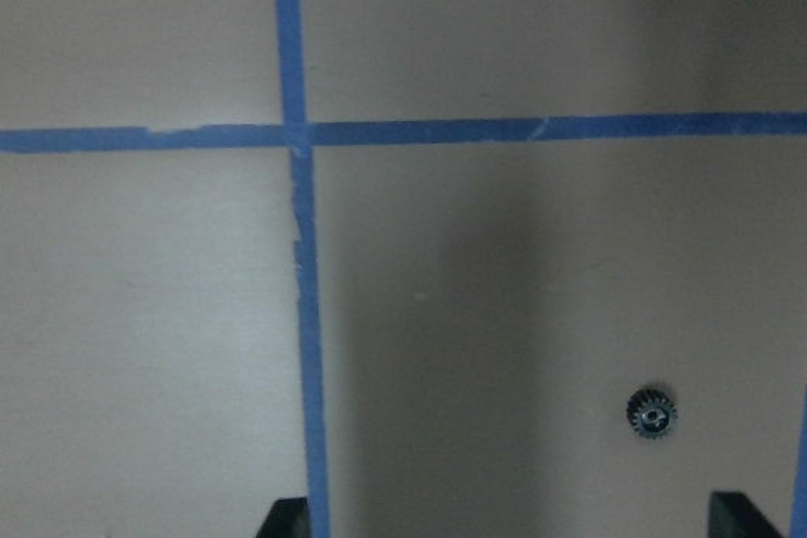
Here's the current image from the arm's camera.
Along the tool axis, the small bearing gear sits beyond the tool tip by 15.0 centimeters.
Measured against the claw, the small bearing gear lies right.
